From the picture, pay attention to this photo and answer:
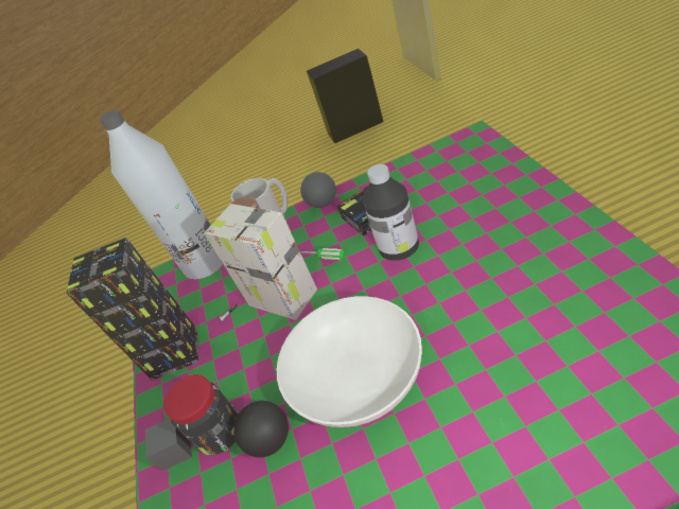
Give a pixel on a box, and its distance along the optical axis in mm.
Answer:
(134, 309), 685 mm

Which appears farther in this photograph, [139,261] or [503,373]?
[139,261]

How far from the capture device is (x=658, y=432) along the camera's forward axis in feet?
1.754

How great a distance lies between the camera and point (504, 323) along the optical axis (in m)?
0.678

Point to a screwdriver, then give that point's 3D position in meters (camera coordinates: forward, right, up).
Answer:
(328,253), at (0.848, -0.018, 0.001)

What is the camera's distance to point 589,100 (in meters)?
2.330

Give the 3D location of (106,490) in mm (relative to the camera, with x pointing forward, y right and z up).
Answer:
(1603, -728, -738)

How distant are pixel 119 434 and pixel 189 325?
1181mm

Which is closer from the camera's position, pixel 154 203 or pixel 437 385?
pixel 437 385

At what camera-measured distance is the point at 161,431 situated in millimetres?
660

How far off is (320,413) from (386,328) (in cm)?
14.5

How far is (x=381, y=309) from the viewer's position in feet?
2.308

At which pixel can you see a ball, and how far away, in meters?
(261,428), 0.599 meters

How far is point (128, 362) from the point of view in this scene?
197.3 cm

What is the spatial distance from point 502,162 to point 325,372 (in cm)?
49.8

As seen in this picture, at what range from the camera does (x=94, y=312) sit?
2.205 ft

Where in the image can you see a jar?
[202, 414]

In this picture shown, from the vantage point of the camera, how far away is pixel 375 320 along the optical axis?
0.713 metres

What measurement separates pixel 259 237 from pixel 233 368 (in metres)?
0.209

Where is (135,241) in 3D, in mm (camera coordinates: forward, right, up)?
(2558, -1018, 66)

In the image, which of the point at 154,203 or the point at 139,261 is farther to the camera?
the point at 154,203
